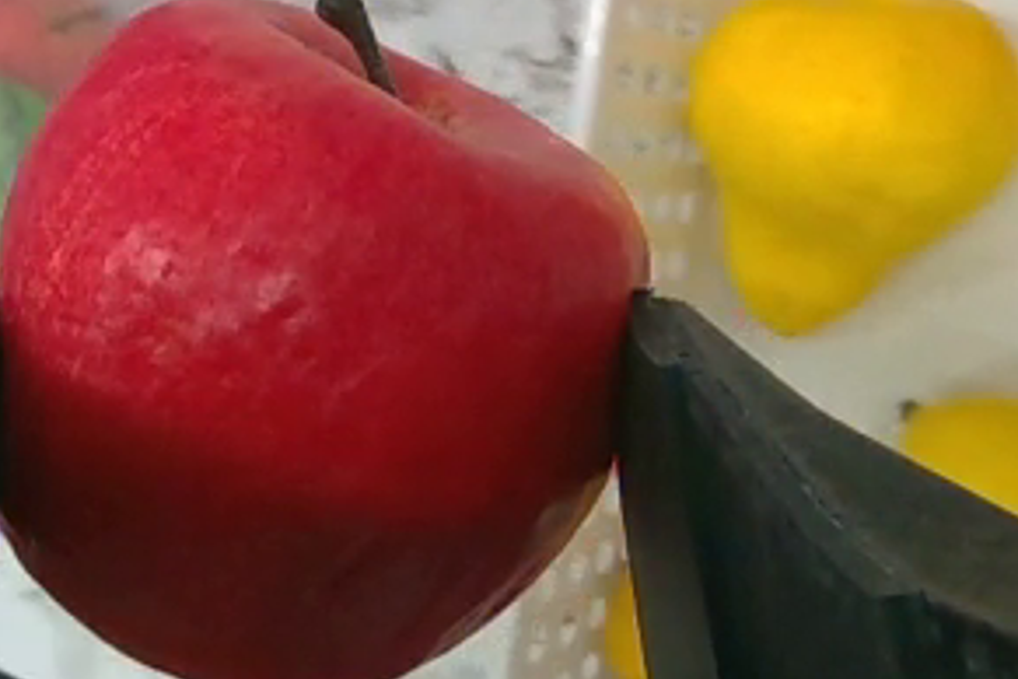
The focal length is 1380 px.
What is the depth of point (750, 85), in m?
0.30
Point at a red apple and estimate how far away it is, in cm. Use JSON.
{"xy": [316, 288], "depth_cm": 12.0}
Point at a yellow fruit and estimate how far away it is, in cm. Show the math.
Location: (858, 120)
Opposite edges: (720, 217), (981, 11)
Size in the image = √((981 - 720)² + (217 - 11)²) = 333 px
Actual size ≈ 7.4 cm
Distance from the camera = focal length × actual size / size in the image = 1380 × 7.4 / 333 = 30.7 cm
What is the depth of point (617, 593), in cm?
33.8
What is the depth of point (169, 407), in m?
0.12
